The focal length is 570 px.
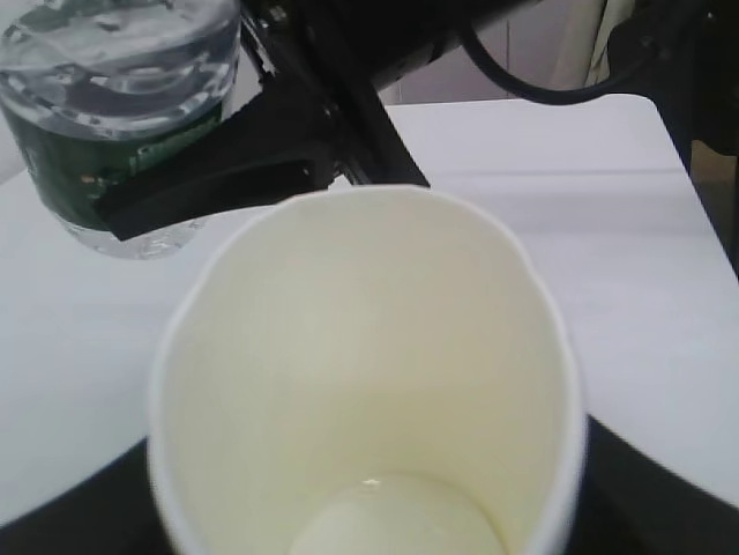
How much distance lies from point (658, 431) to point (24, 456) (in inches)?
10.81

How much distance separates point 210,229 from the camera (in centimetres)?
41.6

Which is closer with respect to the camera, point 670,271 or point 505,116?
point 670,271

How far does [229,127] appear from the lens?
0.157 m

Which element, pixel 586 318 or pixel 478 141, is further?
pixel 478 141

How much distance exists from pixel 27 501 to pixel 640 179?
1.317 ft

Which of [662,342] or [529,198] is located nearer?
[662,342]

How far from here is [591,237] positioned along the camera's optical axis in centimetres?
35.1

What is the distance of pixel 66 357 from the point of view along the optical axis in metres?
0.314

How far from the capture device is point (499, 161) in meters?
0.452

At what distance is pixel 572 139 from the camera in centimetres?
46.7

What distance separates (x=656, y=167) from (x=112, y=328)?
379 millimetres

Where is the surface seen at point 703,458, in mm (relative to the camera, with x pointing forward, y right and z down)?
(220, 128, 77)

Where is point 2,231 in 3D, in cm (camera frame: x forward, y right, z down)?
(45.3, -29.0, -2.1)

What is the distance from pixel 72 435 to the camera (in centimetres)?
26.6

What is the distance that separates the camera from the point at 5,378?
0.303 meters

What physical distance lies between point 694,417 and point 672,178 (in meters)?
0.213
